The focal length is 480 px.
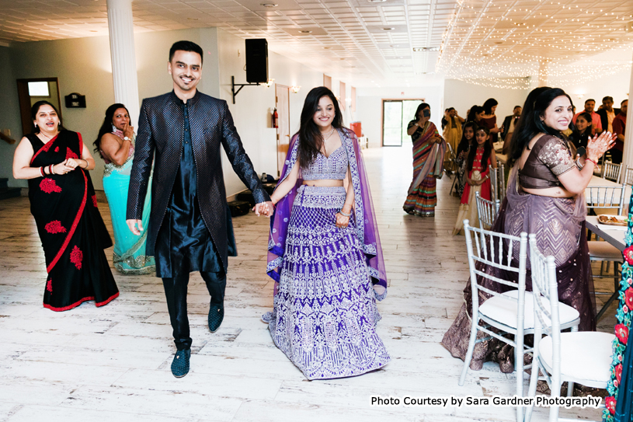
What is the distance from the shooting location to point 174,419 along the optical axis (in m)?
2.19

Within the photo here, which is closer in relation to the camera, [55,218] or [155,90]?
[55,218]

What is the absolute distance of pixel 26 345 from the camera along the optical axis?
297 centimetres

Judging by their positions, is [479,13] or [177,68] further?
[479,13]

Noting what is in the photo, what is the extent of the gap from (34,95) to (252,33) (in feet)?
14.6

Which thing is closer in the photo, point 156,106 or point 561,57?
point 156,106

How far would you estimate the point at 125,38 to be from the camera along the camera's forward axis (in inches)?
222

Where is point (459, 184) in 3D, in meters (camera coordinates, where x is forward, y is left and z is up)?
(8.48, -2.51, 0.46)

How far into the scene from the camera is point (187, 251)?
2525 millimetres

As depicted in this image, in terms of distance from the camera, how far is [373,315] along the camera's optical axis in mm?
3000

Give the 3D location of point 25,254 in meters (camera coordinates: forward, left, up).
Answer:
(5.09, 3.07, -0.46)

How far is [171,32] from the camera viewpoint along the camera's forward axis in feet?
25.9

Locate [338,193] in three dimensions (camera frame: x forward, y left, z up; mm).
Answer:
(2793, -126, 103)

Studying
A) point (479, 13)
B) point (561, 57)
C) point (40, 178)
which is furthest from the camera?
point (561, 57)

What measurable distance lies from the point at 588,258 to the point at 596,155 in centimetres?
54

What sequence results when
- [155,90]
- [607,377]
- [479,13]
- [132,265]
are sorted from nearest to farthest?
[607,377] → [132,265] → [479,13] → [155,90]

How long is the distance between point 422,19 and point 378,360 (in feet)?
20.1

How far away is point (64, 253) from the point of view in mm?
3564

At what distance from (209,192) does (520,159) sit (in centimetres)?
169

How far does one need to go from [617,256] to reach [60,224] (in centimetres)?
384

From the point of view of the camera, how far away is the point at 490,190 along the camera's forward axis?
17.6 feet

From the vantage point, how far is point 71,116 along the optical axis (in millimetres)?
9055

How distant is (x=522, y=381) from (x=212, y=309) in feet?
6.05
